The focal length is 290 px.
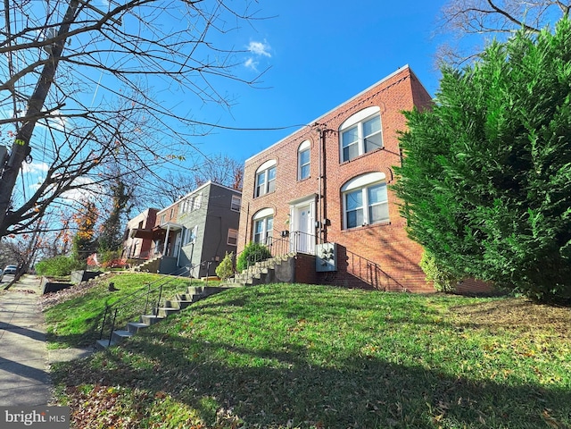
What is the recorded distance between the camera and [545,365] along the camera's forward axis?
10.5ft

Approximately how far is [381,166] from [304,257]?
4.46m

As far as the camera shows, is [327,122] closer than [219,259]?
Yes

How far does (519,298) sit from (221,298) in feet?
22.1

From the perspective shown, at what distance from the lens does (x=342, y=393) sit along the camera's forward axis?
3.20m

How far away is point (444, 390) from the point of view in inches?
119

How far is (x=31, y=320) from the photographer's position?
1059 cm

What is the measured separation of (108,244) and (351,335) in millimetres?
30714

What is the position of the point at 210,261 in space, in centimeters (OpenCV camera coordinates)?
(-449, 279, 1748)

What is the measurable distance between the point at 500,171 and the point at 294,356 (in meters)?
4.04

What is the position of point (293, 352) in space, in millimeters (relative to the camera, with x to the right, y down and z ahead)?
(112, 2032, 4332)

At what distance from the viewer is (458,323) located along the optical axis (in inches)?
182

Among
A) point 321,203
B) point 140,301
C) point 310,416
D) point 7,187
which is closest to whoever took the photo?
point 310,416

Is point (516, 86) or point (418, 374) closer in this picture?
point (418, 374)

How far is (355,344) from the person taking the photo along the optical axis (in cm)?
426

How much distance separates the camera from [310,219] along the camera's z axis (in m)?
12.9

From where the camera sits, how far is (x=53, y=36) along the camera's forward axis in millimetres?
3455

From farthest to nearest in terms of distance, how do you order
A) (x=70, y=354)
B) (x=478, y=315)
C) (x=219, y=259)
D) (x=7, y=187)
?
(x=219, y=259), (x=70, y=354), (x=478, y=315), (x=7, y=187)

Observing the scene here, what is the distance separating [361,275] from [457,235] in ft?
19.0

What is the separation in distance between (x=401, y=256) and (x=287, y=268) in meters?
3.95

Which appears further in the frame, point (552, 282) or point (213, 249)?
point (213, 249)

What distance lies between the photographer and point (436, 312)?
529 cm

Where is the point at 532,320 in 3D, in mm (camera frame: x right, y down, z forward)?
(3634, 1557, 4328)
